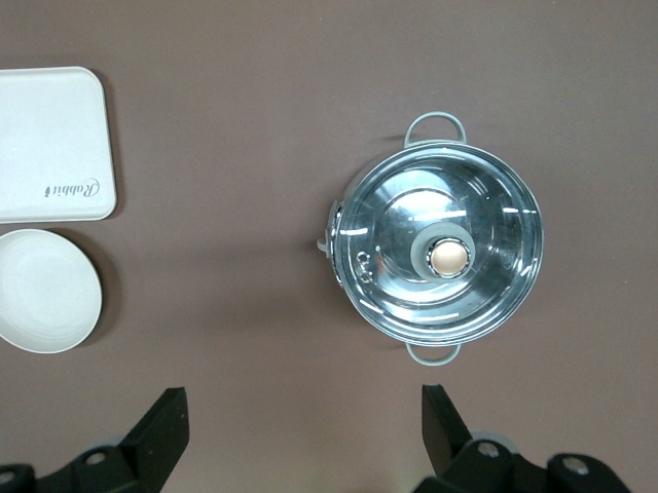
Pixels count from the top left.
To point right at the steel pot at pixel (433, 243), I need to shift 12.0 centimetres to the right and 3.4 centimetres up.
The distance from the camera to the steel pot comes out to 41.9 centimetres.
